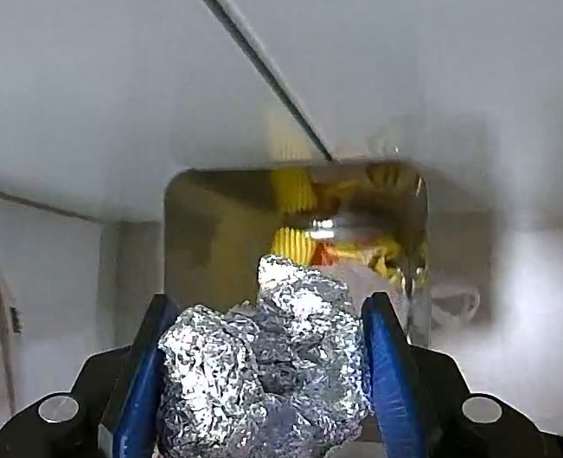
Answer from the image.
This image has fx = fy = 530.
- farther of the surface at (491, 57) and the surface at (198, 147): the surface at (198, 147)
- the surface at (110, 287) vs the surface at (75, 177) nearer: the surface at (75, 177)
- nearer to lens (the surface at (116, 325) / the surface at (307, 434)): the surface at (307, 434)
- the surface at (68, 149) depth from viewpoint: 0.348 metres
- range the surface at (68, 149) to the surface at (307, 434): 0.302 metres
